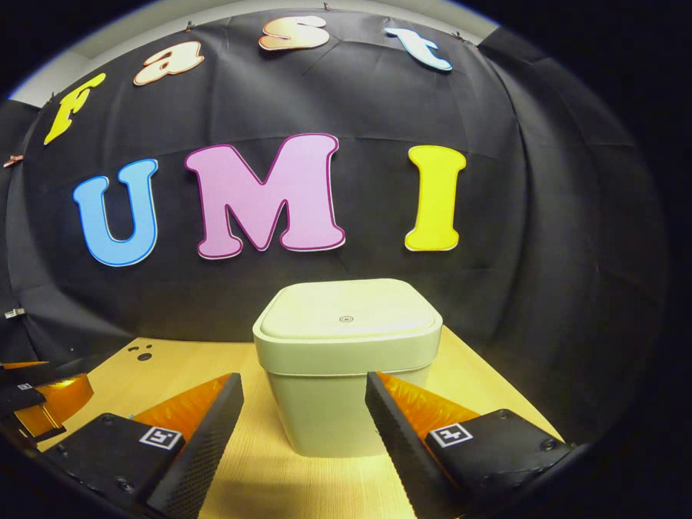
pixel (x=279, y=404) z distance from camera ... 9.0 inches.
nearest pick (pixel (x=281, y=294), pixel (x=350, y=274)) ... Pixel (x=281, y=294).
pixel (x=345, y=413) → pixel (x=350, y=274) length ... 15.6 inches.
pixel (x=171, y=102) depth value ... 14.6 inches.
